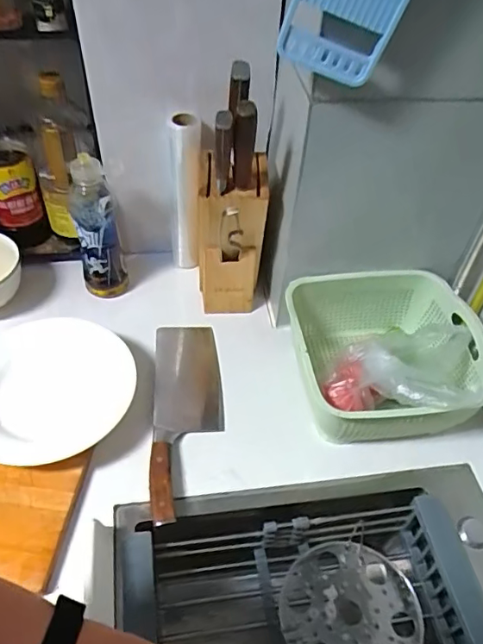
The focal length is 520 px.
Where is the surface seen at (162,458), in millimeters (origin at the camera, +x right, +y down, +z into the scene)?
(-96, 166, 629)

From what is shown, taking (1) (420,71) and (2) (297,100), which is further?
(2) (297,100)

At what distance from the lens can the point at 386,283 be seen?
0.754 meters

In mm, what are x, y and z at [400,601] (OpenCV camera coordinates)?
(189, 332, 611)

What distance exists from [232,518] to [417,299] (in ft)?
1.357

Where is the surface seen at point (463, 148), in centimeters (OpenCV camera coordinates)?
(26.1, -20.3, 63.6)

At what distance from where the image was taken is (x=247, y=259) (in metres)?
0.757

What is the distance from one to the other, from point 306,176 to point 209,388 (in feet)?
0.988

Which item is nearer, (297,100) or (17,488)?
(17,488)

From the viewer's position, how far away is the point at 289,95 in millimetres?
694

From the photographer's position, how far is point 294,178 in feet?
2.188

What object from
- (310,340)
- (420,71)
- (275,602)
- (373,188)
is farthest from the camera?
(310,340)

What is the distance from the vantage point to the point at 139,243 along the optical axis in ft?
2.909

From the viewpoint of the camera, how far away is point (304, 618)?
0.597m

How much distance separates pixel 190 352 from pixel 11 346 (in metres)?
0.248

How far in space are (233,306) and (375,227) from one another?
243mm

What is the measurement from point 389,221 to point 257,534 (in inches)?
17.35

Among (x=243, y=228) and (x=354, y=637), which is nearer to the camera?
(x=354, y=637)

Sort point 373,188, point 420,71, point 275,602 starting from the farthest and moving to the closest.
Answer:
1. point 373,188
2. point 275,602
3. point 420,71

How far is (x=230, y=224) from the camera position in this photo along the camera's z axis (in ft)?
2.256

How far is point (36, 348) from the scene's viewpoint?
71.6 centimetres

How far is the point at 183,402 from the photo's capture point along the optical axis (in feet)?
2.314

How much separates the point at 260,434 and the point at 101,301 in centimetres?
33.4
